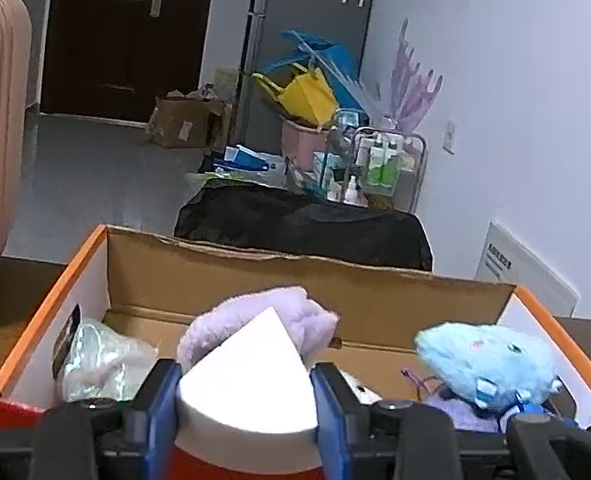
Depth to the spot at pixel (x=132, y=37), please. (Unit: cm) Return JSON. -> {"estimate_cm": 443.1}
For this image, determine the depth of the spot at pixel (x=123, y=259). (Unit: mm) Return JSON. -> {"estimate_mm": 460}
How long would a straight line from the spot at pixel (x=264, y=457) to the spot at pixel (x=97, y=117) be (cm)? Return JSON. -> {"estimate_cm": 482.5}
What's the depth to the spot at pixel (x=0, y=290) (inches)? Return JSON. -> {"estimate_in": 18.4}
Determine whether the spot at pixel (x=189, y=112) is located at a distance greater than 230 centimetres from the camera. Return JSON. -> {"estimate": true}
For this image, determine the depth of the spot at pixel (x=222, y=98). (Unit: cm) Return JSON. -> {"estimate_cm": 435.2}
